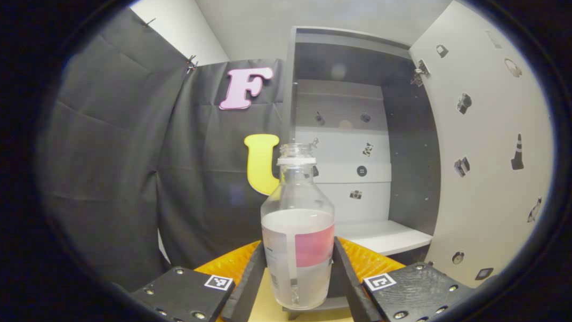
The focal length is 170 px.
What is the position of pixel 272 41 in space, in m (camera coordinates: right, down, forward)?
(-0.246, -2.031, 1.983)

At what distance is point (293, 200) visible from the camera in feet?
0.38

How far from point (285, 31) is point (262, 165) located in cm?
227.5

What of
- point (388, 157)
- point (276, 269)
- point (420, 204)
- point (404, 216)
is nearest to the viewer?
point (276, 269)

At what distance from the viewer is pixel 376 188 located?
567mm

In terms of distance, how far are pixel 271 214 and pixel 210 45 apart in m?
2.74

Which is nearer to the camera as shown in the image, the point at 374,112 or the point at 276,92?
the point at 374,112

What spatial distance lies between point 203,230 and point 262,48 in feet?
9.23

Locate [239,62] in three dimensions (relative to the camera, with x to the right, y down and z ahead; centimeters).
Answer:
(-35.3, -79.1, 100.3)

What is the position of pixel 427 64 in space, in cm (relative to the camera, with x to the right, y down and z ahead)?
(37.6, -29.3, 26.6)

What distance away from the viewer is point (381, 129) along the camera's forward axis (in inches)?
23.86

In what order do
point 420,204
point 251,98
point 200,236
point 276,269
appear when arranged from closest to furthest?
1. point 276,269
2. point 420,204
3. point 200,236
4. point 251,98

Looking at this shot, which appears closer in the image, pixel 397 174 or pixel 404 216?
pixel 404 216

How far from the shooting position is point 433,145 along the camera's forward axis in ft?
1.06

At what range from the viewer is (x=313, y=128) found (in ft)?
2.08

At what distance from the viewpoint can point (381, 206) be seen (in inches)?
21.77

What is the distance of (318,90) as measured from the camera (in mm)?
662

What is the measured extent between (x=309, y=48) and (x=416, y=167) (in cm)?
51.7

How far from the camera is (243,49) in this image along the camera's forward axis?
218.9 centimetres

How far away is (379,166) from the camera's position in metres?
0.58

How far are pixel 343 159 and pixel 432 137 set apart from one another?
331 mm

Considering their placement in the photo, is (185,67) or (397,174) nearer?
(397,174)

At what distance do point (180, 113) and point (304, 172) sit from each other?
1080 millimetres
